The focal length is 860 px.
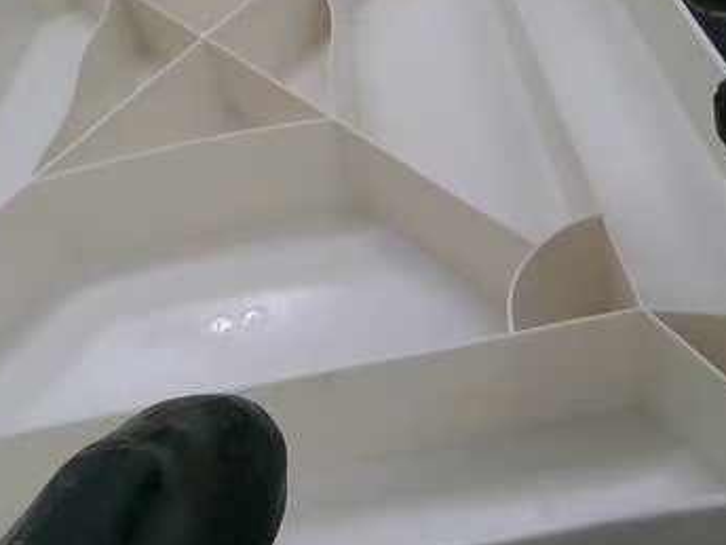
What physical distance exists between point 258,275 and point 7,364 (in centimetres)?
6.5

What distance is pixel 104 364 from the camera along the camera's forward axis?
213 millimetres

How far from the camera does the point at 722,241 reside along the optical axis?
194 mm

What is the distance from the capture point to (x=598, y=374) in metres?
0.162

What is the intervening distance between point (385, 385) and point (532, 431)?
0.032 meters

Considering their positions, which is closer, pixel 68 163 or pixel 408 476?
pixel 408 476

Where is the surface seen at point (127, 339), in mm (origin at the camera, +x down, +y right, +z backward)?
(16, -57, -219)

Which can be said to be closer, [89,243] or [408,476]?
[408,476]

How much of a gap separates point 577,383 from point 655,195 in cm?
7.1

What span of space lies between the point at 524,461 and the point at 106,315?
11.7cm

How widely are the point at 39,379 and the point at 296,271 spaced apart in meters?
0.067

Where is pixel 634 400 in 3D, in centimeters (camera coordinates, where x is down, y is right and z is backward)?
(2.5, 5.4, -16.4)

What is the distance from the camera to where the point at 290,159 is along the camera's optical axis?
233 millimetres

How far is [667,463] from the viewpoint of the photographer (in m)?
0.155

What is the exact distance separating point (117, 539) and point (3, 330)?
175mm

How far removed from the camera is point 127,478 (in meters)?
0.071

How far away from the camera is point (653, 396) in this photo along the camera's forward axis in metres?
0.162

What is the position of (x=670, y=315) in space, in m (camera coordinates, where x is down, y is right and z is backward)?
(0.008, 0.061, -0.163)

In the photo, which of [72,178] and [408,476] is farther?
[72,178]

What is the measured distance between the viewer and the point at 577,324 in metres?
0.157

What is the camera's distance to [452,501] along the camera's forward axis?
16.3 cm
